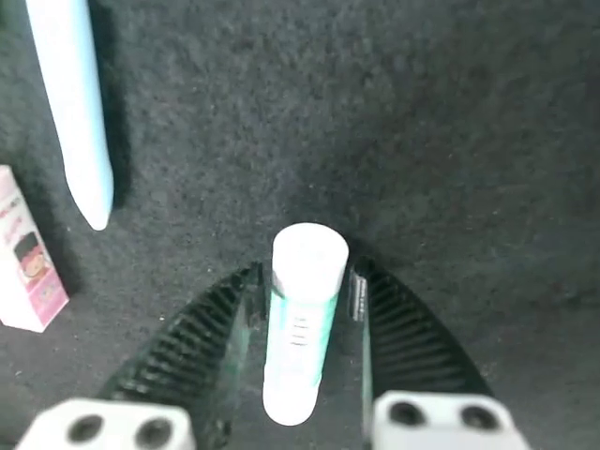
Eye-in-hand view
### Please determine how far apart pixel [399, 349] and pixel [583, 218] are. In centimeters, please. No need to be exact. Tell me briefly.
Measured in 3D, the distance from pixel [399, 349] to pixel [583, 218] is 6 centimeters.

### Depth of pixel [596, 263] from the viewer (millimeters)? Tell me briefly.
The z-distance from the camera to pixel [596, 263] is 114 millimeters.

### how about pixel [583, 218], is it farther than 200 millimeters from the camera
no

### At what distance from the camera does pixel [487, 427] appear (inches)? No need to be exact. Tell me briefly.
Looking through the camera, pixel [487, 427] is about 3 inches away.

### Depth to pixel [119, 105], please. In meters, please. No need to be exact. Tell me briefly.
Pixel [119, 105] appears at a camera distance of 0.11 meters.

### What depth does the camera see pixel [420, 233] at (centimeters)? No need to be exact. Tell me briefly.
The depth of pixel [420, 233] is 12 centimeters.

